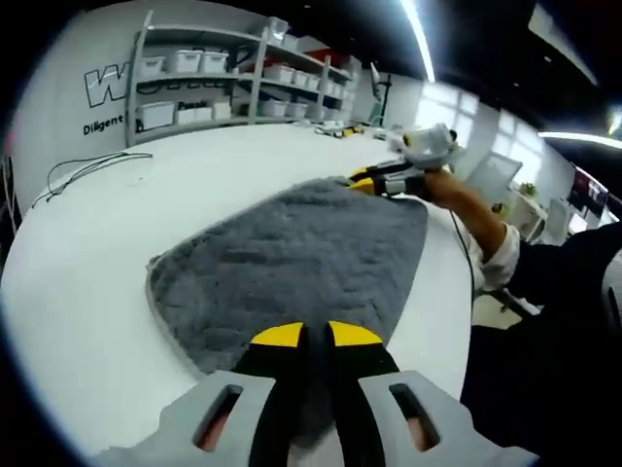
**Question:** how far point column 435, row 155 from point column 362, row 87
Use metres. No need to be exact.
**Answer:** 5.6 m

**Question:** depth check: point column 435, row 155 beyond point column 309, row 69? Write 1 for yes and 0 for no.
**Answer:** 0

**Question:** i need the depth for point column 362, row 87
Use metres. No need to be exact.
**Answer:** 4.3 m

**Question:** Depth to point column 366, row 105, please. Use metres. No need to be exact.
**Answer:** 4.5 m

